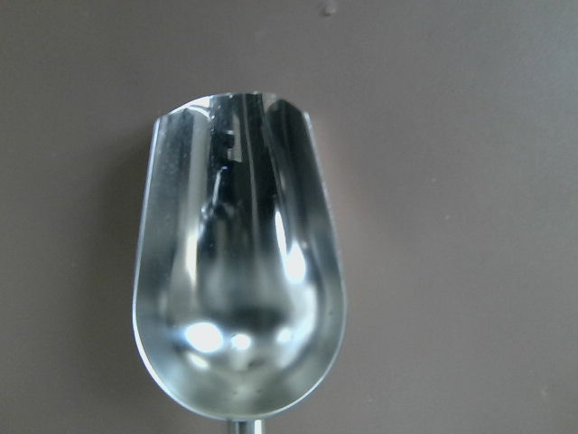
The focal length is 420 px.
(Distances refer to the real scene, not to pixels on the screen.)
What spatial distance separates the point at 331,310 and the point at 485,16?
0.484 feet

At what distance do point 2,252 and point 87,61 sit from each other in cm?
11.3

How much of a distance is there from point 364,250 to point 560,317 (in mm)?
108

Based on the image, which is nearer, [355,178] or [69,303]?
[355,178]

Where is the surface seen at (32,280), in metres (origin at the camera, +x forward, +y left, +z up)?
(0.228, 0.141, -0.036)

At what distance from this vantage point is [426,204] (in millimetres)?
206

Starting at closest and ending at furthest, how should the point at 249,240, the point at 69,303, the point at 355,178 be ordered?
the point at 249,240 < the point at 355,178 < the point at 69,303

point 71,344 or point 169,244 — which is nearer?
point 169,244

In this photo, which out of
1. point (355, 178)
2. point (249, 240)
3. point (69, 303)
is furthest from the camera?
point (69, 303)

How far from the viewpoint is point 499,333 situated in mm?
219

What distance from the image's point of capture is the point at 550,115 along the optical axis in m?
0.193

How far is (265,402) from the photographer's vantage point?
0.178m

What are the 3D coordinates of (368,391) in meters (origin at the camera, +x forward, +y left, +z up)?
(0.231, -0.044, -0.098)

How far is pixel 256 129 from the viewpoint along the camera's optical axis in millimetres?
185

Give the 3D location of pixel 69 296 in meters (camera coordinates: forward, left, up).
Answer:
(0.228, 0.120, -0.044)

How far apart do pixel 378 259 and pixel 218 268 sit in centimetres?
8.4

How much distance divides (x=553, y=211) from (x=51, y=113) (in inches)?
9.87

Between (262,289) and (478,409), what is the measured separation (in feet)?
0.481

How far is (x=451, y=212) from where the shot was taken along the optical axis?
206 mm

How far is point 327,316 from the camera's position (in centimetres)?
18.7

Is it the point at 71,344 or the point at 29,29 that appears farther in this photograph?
the point at 71,344

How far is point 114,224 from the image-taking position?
0.218m

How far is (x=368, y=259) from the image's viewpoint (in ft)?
0.702
